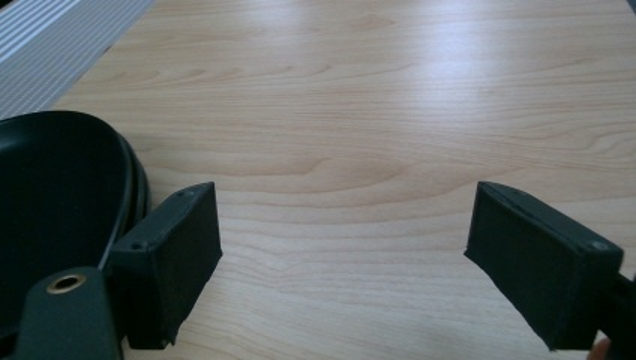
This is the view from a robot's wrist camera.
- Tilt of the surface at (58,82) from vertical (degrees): 90 deg
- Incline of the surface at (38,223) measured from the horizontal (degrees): 10 deg
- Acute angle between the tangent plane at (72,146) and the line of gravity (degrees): 54 deg
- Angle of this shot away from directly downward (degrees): 38 deg
